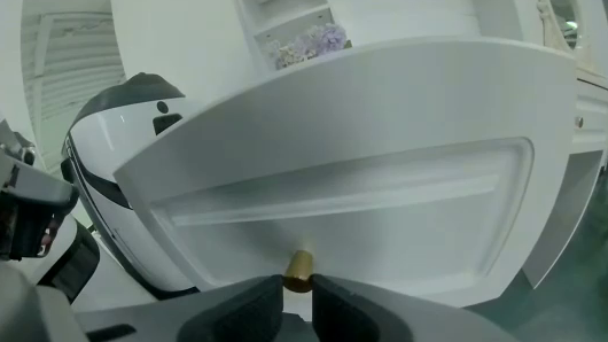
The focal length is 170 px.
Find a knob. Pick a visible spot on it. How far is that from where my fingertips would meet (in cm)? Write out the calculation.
Where the fingertips would meet: pixel (286, 275), depth ~ 10.7 cm
Knob: pixel (298, 270), depth ~ 11.4 cm
Ahead = object depth - fingertip depth = 11.4 - 10.7 = 0.7 cm
Right of the fingertips ~ 0.8 cm
Down from the fingertips ~ 0.0 cm
Distance = sqrt(ahead**2 + right**2 + down**2) = sqrt(0.7**2 + 0.8**2 + 0.0**2) = 1.1 cm
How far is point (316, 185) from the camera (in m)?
0.105
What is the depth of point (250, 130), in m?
0.097
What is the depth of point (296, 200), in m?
0.111
